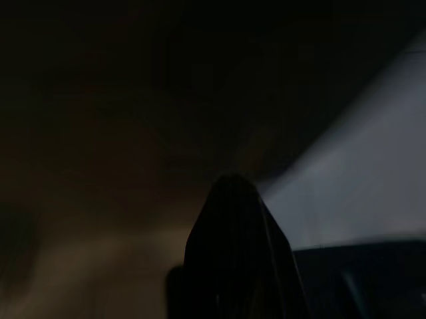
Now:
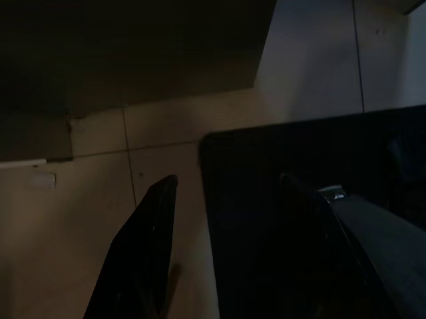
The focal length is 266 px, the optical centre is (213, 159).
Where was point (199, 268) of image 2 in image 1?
out of view
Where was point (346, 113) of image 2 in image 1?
[301, 247]
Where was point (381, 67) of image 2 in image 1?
[326, 208]
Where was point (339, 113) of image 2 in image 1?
[294, 247]
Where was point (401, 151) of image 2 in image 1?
[352, 286]
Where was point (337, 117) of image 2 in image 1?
[293, 250]
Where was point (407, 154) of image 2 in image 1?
[358, 290]
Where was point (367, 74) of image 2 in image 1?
[316, 213]
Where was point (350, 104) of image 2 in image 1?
[304, 239]
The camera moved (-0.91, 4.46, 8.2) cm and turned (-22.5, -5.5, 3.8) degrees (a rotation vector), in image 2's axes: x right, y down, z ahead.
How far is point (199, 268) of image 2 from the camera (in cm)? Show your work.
Match in image 1: out of view, so can't triangulate
Depth by eye ≈ 67.3 cm
